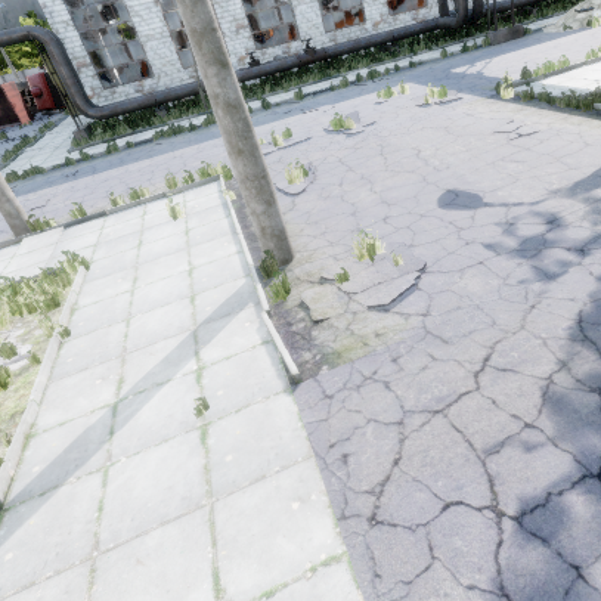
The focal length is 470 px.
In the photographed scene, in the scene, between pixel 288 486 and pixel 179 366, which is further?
pixel 179 366

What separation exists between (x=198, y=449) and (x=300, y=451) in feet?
3.66

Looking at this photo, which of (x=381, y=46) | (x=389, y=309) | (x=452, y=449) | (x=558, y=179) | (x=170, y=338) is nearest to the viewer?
(x=452, y=449)

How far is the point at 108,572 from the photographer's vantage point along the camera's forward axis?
4380mm

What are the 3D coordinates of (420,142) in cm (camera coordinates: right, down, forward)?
(309, -408, 1150)

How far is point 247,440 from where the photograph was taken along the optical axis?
16.6 ft

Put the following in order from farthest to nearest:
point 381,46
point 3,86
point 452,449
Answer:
point 3,86 → point 381,46 → point 452,449

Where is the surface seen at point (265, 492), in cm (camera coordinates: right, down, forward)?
(-28, 169, 450)

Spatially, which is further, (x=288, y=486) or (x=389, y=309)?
(x=389, y=309)

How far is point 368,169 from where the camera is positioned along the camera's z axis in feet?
35.5

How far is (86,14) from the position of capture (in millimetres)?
37021

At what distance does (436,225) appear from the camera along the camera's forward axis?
7659mm

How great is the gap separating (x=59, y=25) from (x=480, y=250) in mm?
28246

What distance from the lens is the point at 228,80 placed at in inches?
254

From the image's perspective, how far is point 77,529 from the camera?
4.85 metres

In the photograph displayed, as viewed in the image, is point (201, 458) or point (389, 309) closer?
point (201, 458)

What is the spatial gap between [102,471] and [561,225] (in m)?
6.67

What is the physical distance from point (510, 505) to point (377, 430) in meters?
1.37

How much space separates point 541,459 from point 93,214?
12173 millimetres

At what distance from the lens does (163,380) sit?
6.34 metres

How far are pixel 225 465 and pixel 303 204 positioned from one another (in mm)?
6348

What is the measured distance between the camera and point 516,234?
22.1ft

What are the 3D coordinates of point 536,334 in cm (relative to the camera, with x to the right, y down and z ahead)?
(263, 37, 497)
